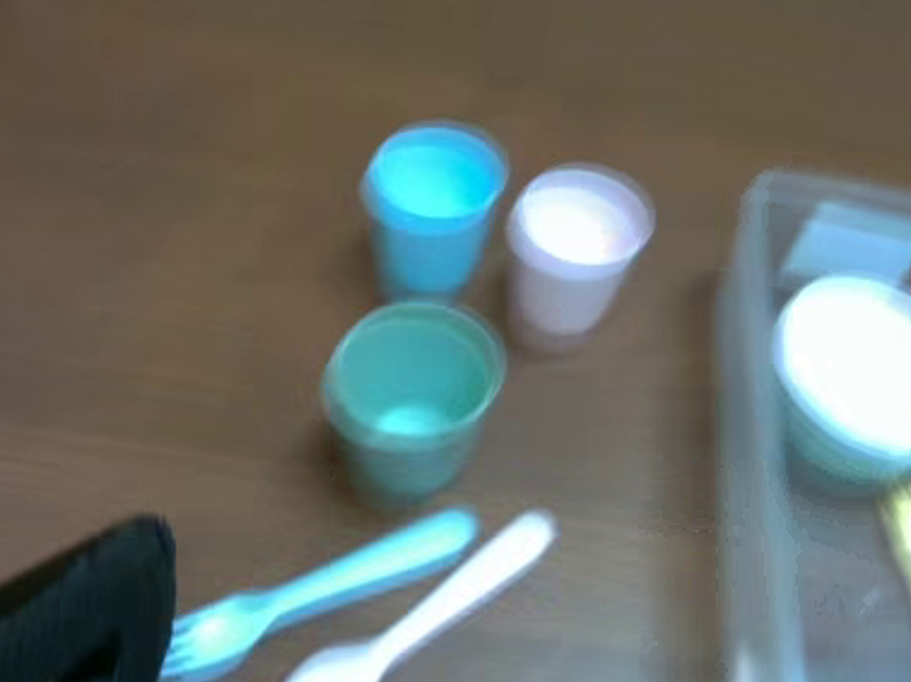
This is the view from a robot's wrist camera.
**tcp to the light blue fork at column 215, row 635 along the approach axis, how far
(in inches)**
6.8in.

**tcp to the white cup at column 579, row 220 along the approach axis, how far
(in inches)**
15.0in.

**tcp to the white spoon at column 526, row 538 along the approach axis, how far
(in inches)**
9.2in.

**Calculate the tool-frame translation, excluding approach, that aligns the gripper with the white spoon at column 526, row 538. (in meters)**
Left by 0.020m and down by 0.227m.

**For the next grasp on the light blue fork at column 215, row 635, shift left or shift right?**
Left.

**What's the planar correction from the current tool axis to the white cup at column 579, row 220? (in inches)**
Right by 0.4in and down by 4.3in.

